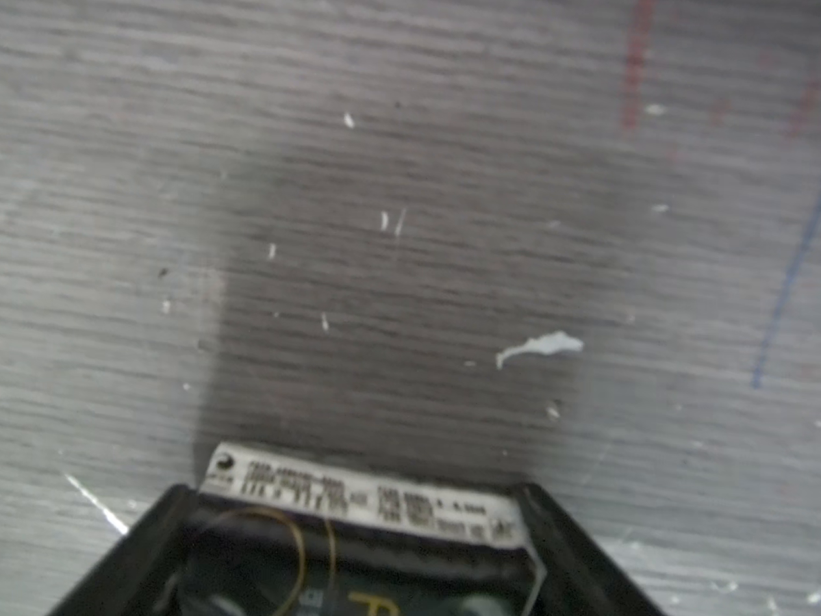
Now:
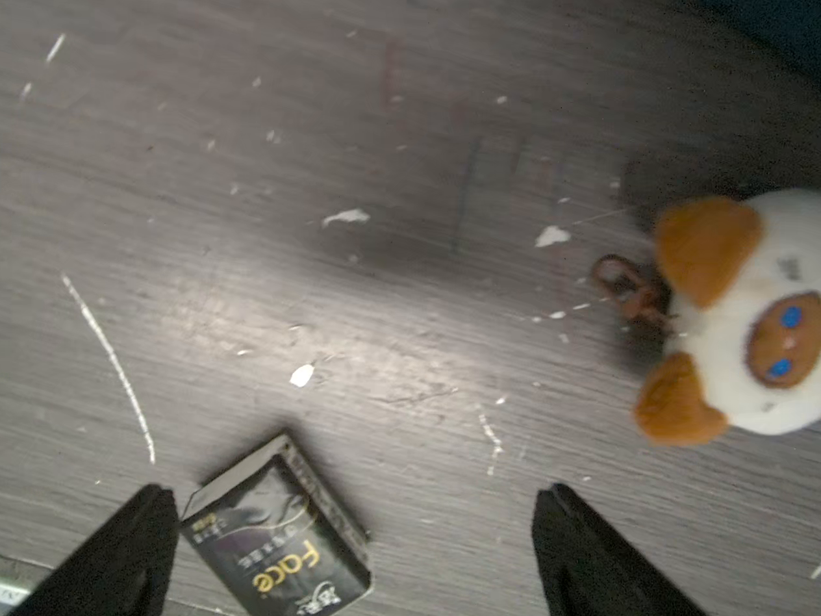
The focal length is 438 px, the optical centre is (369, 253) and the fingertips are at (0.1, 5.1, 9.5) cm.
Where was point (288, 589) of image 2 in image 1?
out of view
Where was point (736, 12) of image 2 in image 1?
out of view
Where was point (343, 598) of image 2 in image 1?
out of view
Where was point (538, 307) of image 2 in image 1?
out of view
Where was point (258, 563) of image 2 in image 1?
out of view
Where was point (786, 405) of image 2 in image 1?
out of view
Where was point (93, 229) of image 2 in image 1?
[98, 407]
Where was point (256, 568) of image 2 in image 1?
out of view
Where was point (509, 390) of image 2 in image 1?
out of view
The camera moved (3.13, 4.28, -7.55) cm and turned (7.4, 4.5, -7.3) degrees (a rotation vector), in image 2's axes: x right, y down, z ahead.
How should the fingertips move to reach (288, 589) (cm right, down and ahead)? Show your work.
In image 1: out of view, so can't triangulate
Depth: about 16.0 cm
Right of the camera: about -2.9 cm
Down from the camera: about 11.5 cm
From the fingertips = (right, down, depth) - fingertips = (-2.9, 11.5, 16.0) - (0.1, 5.1, 9.5) = (-3.0, 6.4, 6.5) cm
Between the fingers? no
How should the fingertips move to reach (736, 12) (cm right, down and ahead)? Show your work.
In image 1: out of view, so can't triangulate
Depth: about 13.1 cm
Right of the camera: about 11.1 cm
Down from the camera: about -6.8 cm
From the fingertips = (right, down, depth) - fingertips = (11.1, -6.8, 13.1) - (0.1, 5.1, 9.5) = (11.0, -11.9, 3.6) cm
Between the fingers? no
